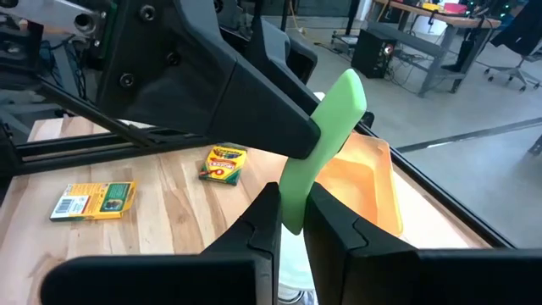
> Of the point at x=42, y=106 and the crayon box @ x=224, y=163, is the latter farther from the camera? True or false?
false
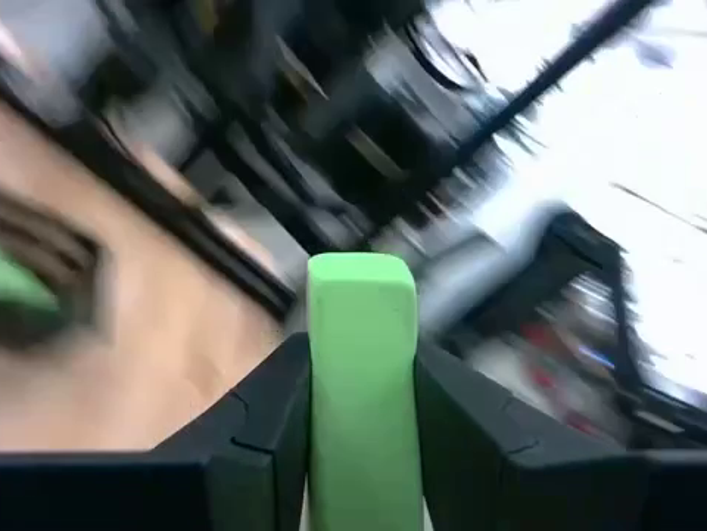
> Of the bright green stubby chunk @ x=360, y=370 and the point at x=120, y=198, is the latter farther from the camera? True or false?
true
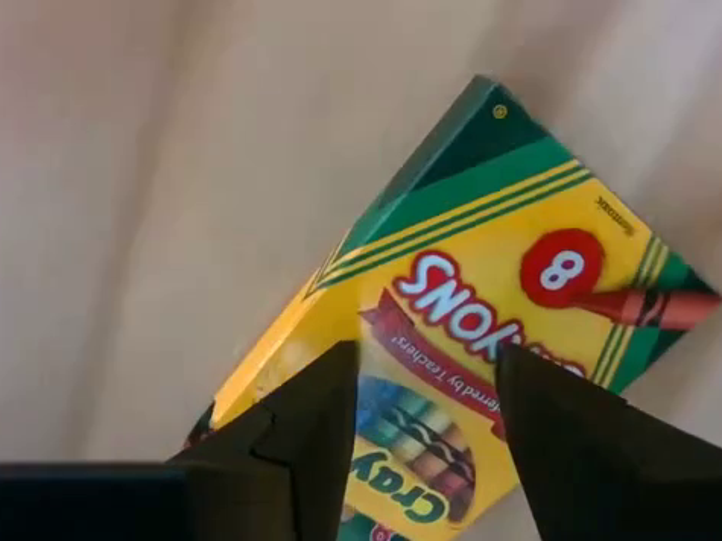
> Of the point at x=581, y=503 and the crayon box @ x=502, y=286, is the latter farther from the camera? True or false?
true
